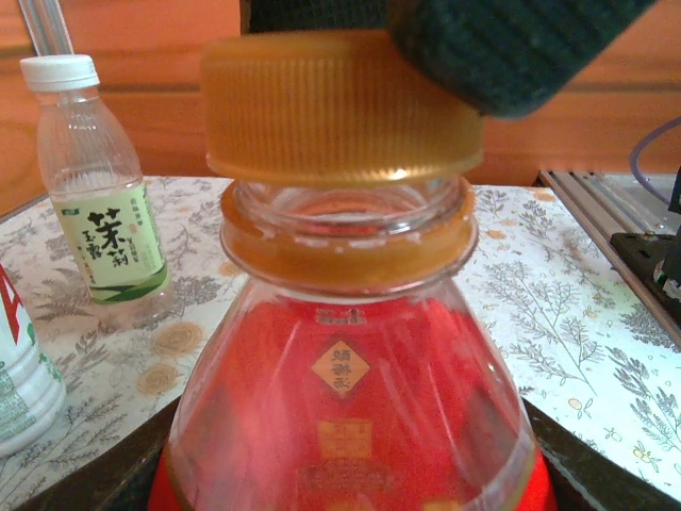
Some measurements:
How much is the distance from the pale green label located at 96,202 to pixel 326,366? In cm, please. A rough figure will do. Close to 27 centimeters.
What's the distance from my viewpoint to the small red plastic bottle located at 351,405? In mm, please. That's 66 millimeters.
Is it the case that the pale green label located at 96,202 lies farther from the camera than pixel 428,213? Yes.
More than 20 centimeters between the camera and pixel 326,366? No.
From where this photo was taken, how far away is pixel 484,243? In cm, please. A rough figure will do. It's roughly 45 centimeters from the lens.
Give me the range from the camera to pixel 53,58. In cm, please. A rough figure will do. I'd estimate 26 centimeters.
